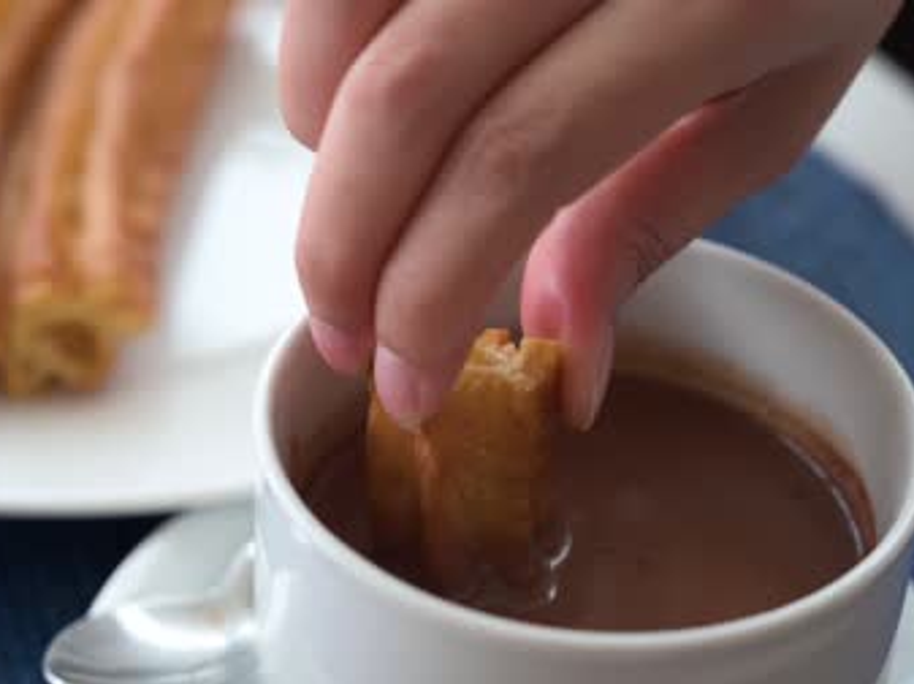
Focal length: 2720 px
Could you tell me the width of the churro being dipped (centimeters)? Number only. 2.7
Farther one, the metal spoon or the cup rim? metal spoon
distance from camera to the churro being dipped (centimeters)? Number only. 37.1
